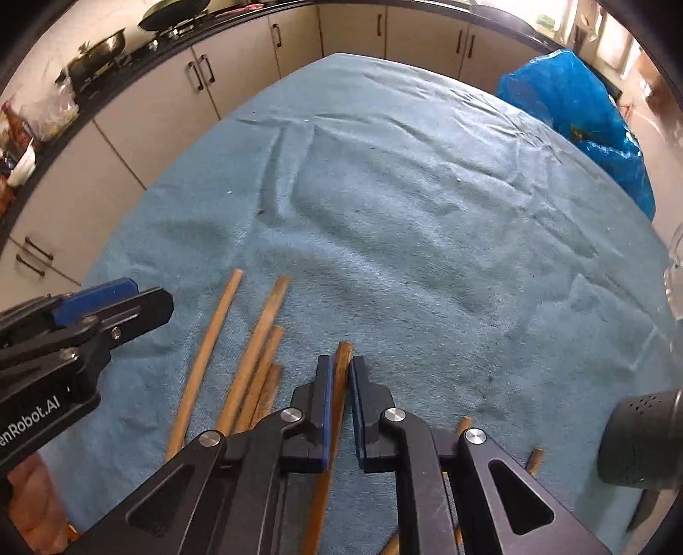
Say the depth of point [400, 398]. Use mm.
121mm

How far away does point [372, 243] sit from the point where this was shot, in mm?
151mm

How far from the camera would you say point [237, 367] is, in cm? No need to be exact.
13cm

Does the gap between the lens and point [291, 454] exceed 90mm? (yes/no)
No

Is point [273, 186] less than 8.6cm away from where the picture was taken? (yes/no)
No

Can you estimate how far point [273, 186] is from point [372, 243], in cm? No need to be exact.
8cm

